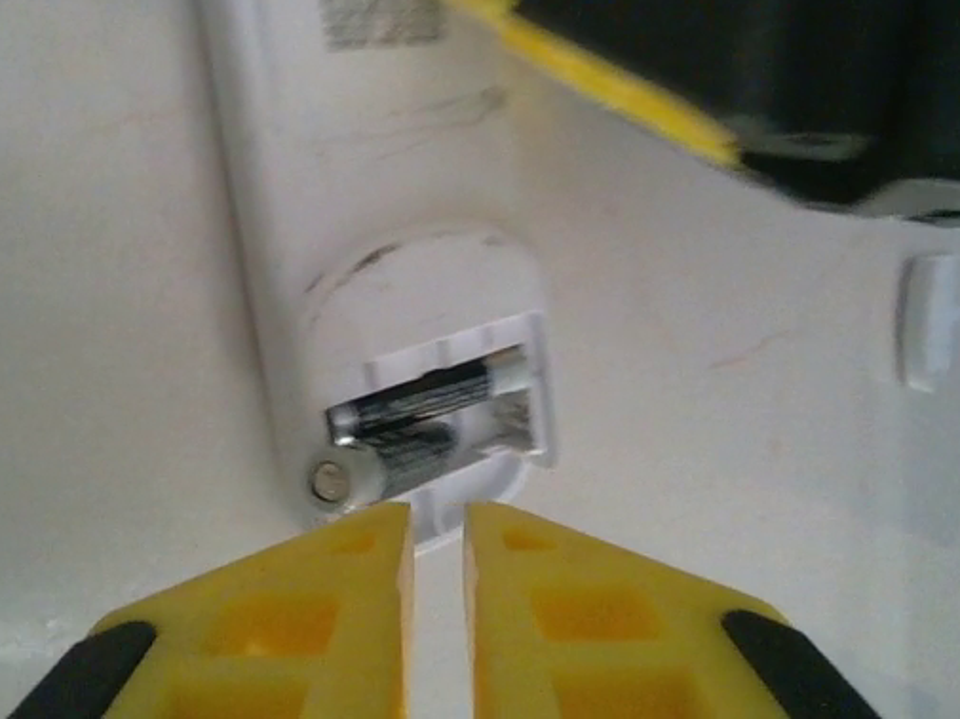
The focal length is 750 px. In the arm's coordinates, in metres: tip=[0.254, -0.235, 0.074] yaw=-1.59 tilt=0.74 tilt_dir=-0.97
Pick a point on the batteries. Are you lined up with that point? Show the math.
Batteries: pixel (411, 430)
Spot straight below the gripper: (310, 468)
Gap right in the picture ≈ 0.022 m
Gap up in the picture ≈ 0.002 m
Picture right, in the arm's axes = (cos(yaw), sin(yaw)) = (cos(-1.59), sin(-1.59)) = (-0.019, -1.000)
Picture up, in the arm's axes = (-sin(yaw), cos(yaw)) = (1.000, -0.019)
Move = gap right × picture right + gap up × picture up = 0.022 × (-0.019, -1.000) + 0.002 × (1.000, -0.019) = (0.002, -0.022) m
Target = tip + move = (0.254, -0.235) + (0.002, -0.022) = (0.256, -0.257) m
Length of the move = √(0.002² + (-0.022)²) = 0.022 m
Lined up (within 0.02 m)? 0.022 ≥ 0.02, so no
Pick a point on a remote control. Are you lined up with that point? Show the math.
Remote control: pixel (293, 92)
Spot straight below the gripper: (310, 468)
Gap right in the picture ≈ -0.001 m
Gap up in the picture ≈ 0.061 m
Picture right, in the arm's axes = (cos(yaw), sin(yaw)) = (cos(-1.59), sin(-1.59)) = (-0.019, -1.000)
Picture up, in the arm's axes = (-sin(yaw), cos(yaw)) = (1.000, -0.019)
Move = gap right × picture right + gap up × picture up = -0.001 × (-0.019, -1.000) + 0.061 × (1.000, -0.019) = (0.061, 0.000) m
Target = tip + move = (0.254, -0.235) + (0.061, 0.000) = (0.315, -0.235) m
Length of the move = √(0.061² + 0.000²) = 0.061 m
Lined up (within 0.02 m)? 0.061 ≥ 0.02, so no
